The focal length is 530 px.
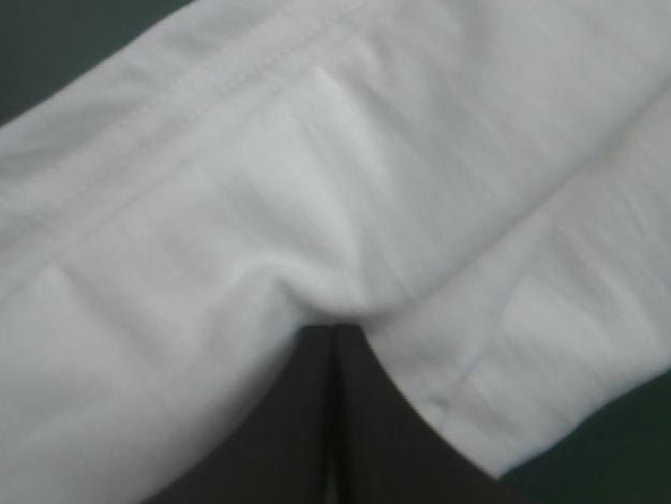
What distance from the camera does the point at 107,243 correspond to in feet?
0.345

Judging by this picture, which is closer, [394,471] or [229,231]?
[394,471]

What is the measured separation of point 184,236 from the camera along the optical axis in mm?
109

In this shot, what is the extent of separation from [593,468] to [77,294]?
0.138 metres

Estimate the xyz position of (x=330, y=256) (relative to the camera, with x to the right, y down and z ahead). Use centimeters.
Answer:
(-0.1, 0.1, 11.8)

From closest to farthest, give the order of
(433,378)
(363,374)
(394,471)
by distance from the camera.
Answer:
(394,471), (363,374), (433,378)

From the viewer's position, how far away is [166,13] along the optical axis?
105mm

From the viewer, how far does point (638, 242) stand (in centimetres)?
14.5

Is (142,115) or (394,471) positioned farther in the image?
(142,115)

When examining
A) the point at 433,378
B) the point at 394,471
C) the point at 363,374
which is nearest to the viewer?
the point at 394,471

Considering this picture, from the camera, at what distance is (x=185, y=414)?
11.1 centimetres

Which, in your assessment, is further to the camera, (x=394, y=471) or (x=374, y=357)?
(x=374, y=357)

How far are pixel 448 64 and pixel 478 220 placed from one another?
38 mm

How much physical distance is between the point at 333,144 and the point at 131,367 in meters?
0.063

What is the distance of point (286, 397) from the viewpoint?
0.286 ft

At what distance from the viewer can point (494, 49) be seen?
12.9cm

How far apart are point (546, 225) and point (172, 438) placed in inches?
4.06

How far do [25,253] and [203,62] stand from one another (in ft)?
0.168

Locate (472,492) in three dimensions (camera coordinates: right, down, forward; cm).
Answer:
(1.6, 2.7, 6.2)

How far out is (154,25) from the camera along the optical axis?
105mm

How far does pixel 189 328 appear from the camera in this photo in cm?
11.0

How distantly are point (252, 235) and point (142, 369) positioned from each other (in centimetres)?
3.5

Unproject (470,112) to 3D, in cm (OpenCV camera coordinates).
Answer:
(3.2, -3.4, 12.7)
